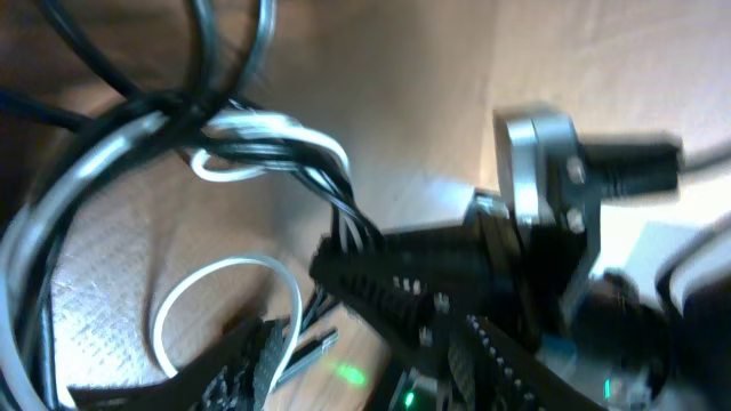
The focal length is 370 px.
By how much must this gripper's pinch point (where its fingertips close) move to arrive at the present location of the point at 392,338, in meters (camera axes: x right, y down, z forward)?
(0.012, 0.028, 0.076)

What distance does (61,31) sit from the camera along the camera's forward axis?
0.298 feet

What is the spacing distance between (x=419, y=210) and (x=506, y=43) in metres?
0.428

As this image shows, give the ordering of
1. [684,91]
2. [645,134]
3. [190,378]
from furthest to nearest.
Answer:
[645,134] > [684,91] > [190,378]

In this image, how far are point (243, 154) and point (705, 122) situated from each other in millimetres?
802

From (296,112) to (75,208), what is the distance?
109 millimetres

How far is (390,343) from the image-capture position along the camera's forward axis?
17.2 cm

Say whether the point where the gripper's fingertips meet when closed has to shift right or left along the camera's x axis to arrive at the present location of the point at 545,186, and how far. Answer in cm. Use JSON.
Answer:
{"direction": "right", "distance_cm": 6.6}

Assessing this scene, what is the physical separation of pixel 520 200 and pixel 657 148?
0.047 m

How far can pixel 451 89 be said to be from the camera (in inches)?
18.03

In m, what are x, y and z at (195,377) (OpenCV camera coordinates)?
(-0.030, 0.030, 0.063)

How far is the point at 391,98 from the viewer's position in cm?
29.1

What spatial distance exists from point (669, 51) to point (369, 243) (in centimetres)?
69.0

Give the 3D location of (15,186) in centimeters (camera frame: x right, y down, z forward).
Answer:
(-8.5, -0.5, 8.9)

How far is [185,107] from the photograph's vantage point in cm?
10.1

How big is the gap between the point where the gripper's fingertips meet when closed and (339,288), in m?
0.081

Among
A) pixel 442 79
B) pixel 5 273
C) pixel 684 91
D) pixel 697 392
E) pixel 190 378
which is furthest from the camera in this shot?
pixel 684 91

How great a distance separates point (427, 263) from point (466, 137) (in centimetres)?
50.5

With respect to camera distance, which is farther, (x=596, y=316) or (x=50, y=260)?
(x=596, y=316)

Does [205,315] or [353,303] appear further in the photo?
[353,303]

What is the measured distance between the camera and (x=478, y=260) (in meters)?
0.160

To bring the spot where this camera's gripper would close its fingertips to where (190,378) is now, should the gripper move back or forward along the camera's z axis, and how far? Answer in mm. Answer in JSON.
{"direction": "back", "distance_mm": 32}

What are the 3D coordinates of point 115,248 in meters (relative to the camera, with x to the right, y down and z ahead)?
(-0.079, 0.013, 0.115)

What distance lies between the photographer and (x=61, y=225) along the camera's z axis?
94 millimetres

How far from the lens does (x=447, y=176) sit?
1.784ft

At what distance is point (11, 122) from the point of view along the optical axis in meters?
0.086
